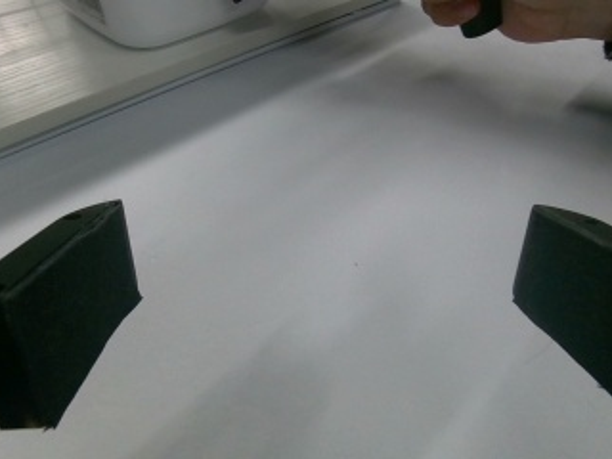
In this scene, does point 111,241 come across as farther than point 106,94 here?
No

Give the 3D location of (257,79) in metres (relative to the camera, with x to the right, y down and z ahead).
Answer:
(-0.030, -0.093, 0.256)

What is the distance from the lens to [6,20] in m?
0.26

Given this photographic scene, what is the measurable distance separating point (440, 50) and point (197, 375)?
0.887 feet

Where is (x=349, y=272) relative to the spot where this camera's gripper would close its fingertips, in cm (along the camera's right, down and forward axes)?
(1.0, 1.5, 5.6)

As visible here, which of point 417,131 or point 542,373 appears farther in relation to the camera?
point 417,131

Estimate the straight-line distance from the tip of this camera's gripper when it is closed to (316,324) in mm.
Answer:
52

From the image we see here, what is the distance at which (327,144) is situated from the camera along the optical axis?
220 mm

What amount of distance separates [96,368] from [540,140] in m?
0.24

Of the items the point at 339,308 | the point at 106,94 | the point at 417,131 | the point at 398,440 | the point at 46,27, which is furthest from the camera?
the point at 46,27

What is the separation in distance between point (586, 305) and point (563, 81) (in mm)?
261

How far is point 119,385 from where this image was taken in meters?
0.13

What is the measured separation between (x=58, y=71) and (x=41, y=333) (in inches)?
8.22

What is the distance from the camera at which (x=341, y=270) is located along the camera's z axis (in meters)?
0.17

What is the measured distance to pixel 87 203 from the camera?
18.2 centimetres

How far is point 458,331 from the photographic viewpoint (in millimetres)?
154

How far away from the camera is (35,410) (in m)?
0.06

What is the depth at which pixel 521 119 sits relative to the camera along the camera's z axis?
0.25 metres

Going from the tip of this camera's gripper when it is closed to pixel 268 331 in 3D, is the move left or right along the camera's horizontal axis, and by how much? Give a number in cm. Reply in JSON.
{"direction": "left", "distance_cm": 2.1}

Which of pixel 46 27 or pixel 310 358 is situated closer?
pixel 310 358

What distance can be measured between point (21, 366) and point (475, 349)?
0.14m

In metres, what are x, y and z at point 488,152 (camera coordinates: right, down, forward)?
(0.098, -0.042, 0.225)

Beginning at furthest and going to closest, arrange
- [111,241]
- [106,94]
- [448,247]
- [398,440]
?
1. [106,94]
2. [448,247]
3. [398,440]
4. [111,241]

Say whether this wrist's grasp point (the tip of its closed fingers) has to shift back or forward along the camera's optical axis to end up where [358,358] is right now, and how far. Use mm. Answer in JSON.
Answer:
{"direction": "forward", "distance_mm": 33}

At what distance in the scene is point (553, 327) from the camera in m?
0.09

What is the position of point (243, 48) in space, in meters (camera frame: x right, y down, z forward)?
(-0.039, -0.114, 0.259)

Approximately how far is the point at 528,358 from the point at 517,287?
0.07 meters
